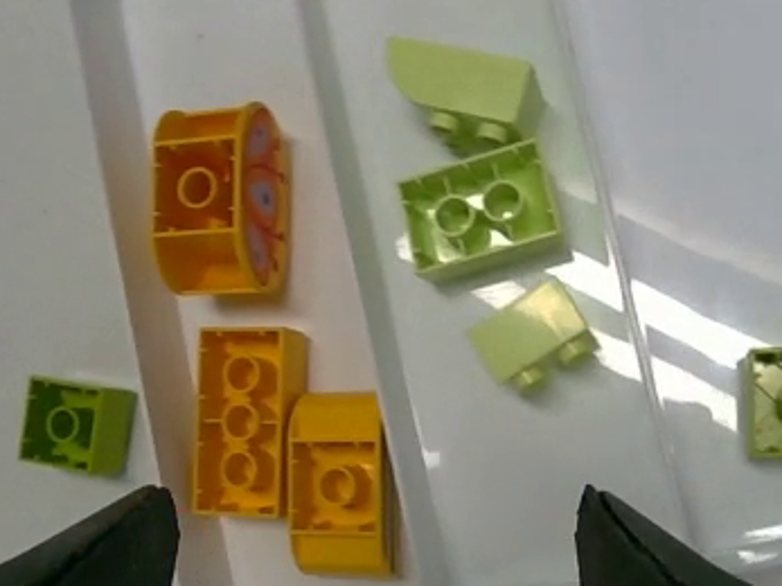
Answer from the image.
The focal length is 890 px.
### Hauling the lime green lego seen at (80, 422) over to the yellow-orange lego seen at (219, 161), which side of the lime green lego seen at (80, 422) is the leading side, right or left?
Right.

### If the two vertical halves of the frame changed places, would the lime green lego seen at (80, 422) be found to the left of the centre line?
No.

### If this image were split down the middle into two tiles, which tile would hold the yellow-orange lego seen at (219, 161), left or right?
Left.

